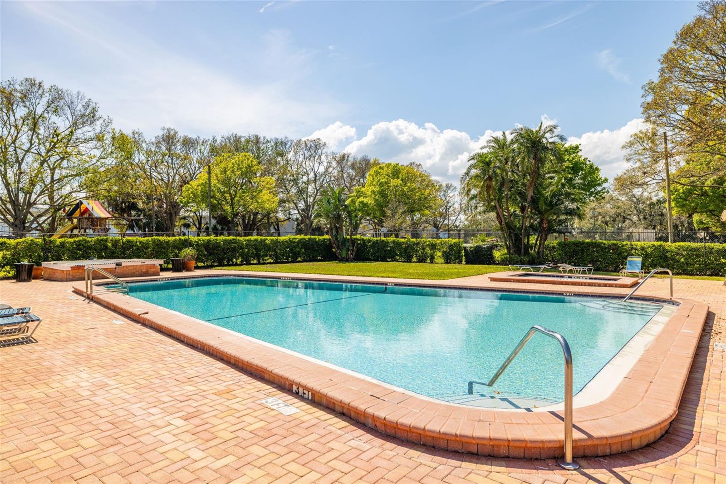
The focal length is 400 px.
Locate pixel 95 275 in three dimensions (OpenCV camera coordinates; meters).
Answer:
(-9.91, 1.23, 14.73)

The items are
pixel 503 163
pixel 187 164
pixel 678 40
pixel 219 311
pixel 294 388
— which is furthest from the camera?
pixel 187 164

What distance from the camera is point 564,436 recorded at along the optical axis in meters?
2.86

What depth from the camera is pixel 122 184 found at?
89.5 ft

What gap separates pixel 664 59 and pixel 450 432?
17.7 m

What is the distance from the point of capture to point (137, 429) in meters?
3.25

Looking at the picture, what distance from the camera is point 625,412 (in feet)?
10.6

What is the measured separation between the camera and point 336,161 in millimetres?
42125

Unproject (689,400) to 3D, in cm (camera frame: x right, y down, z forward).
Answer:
(316, 154, 386)

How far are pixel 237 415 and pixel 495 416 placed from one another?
220 cm

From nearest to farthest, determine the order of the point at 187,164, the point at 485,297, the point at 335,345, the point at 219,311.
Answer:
the point at 335,345
the point at 219,311
the point at 485,297
the point at 187,164

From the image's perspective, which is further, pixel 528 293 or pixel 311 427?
pixel 528 293

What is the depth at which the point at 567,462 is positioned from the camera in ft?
8.92

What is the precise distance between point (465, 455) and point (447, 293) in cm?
1001

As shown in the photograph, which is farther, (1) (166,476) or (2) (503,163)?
(2) (503,163)

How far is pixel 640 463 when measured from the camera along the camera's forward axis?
108 inches

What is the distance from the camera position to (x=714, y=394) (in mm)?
3986

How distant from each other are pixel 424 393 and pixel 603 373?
2101 millimetres

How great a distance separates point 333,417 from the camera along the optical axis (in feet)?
11.5

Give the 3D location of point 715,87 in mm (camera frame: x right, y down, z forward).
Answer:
(12571, -5496, 14211)

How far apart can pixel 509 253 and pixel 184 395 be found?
2030 centimetres

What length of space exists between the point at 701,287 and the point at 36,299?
62.1 feet
